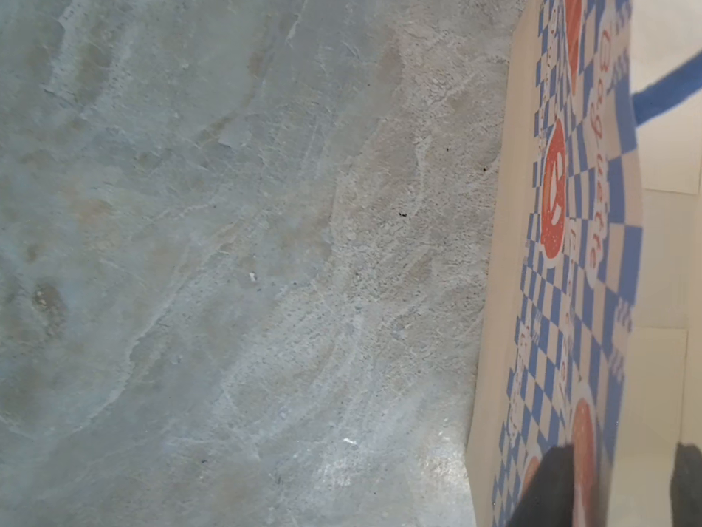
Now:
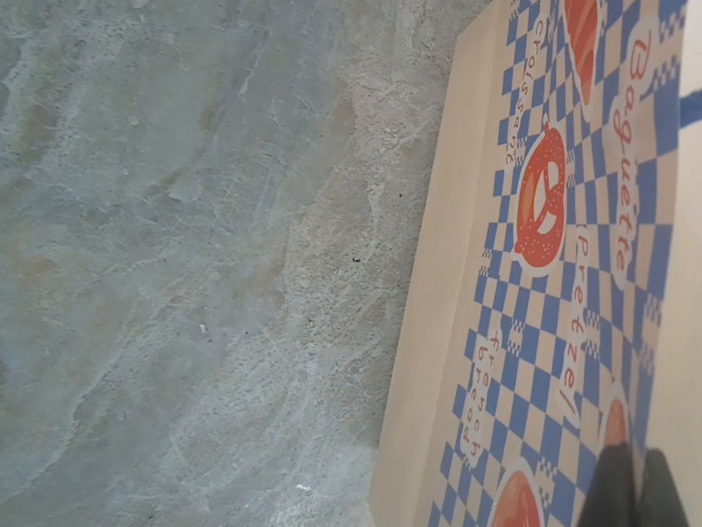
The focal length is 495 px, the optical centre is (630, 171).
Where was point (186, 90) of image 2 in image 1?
[235, 33]
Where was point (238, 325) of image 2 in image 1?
[287, 275]
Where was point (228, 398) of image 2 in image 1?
[277, 347]
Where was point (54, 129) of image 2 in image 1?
[108, 70]
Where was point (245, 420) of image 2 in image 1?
[294, 371]
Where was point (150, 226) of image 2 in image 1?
[200, 171]
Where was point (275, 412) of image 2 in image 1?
[323, 364]
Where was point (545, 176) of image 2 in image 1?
moved
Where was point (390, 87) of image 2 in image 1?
[437, 36]
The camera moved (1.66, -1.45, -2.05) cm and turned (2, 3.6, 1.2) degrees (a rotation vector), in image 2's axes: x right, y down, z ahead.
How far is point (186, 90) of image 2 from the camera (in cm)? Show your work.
Same point in image 1: (235, 33)
Lens distortion: small, but non-square pixels can throw off triangulation
Estimated depth ≈ 29.8 cm
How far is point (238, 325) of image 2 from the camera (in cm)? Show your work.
Same point in image 1: (287, 275)
Lens distortion: small, but non-square pixels can throw off triangulation
Estimated depth ≈ 30.1 cm
